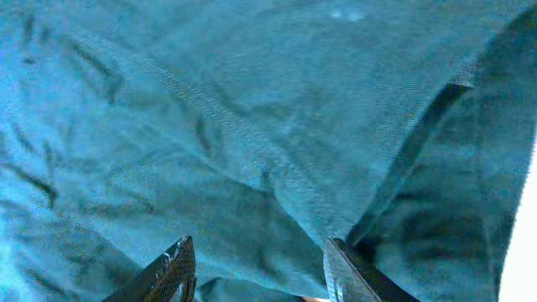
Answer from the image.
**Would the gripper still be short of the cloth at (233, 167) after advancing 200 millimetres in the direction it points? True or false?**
false

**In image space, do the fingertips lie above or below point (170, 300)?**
above

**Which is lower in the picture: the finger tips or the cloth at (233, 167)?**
the finger tips

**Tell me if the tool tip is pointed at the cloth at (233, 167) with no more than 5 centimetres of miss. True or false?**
true

